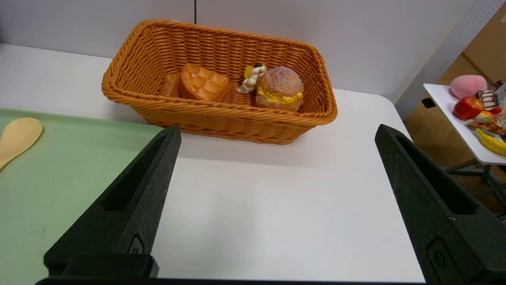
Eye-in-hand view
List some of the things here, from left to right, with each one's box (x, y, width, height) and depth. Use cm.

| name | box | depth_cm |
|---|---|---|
| green cutting board | [0, 108, 162, 177] | 29.2 |
| wooden spoon | [0, 118, 42, 52] | 33.1 |
| small white table | [0, 45, 424, 237] | 34.3 |
| brown wicker basket | [102, 20, 235, 124] | 39.1 |
| brown waffle bread | [180, 63, 50, 39] | 39.0 |
| cream puff | [256, 66, 48, 46] | 37.9 |
| small white table | [424, 84, 82, 123] | 108.5 |
| pink peach | [450, 75, 37, 24] | 102.6 |
| red apple | [453, 97, 31, 23] | 93.4 |

